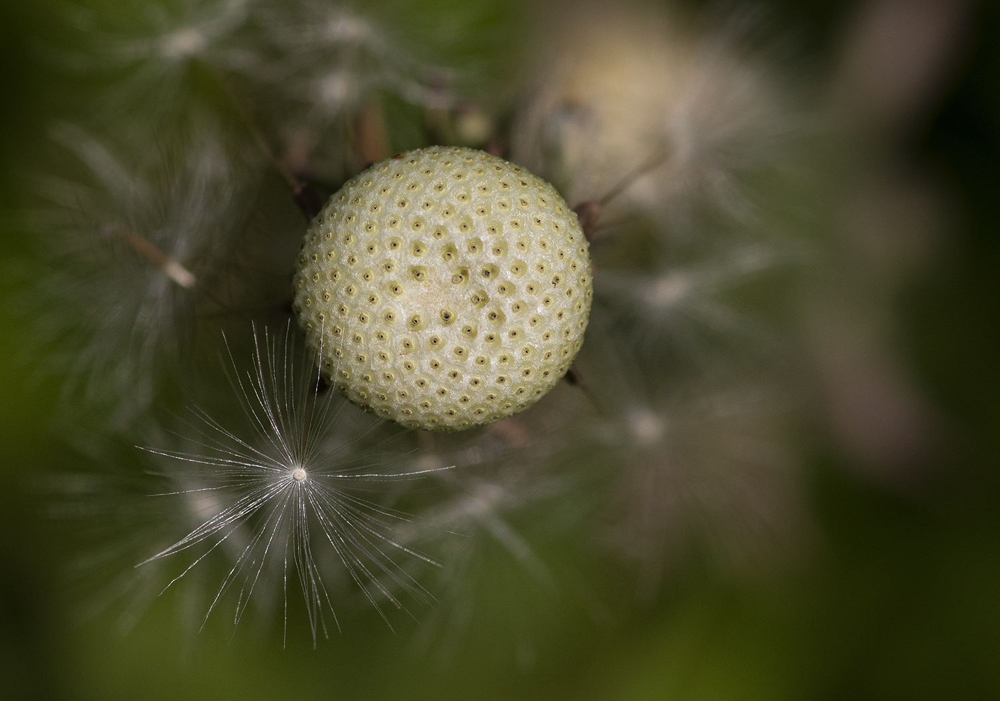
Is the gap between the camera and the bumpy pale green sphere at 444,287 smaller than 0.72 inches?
no
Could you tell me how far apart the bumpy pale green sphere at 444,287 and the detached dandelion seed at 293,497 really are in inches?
0.4 inches
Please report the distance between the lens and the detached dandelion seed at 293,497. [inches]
1.4 inches
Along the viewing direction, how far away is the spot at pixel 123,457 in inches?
1.9 inches
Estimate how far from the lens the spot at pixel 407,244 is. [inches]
1.2 inches
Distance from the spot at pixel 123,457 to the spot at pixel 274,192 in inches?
0.7 inches
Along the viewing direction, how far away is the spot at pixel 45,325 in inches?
1.9 inches
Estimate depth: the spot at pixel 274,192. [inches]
1.5 inches
